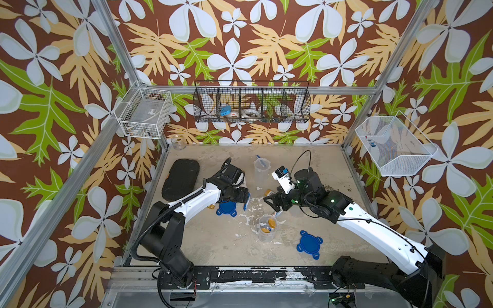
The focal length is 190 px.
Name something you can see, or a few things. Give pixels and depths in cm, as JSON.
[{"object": "glass jar corner", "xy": [179, 142], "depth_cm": 124.7}, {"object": "blue lid", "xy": [310, 244], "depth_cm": 84.0}]
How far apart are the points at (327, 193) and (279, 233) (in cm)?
38.5
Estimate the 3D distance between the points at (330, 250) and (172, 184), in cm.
81.5
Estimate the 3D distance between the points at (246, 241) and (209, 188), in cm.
38.8
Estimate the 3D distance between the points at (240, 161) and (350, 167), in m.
0.67
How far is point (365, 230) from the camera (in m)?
0.47
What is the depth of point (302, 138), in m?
1.24
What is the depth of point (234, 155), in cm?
118.4
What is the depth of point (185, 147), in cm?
123.1
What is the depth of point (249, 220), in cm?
92.0
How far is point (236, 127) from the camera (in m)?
1.17
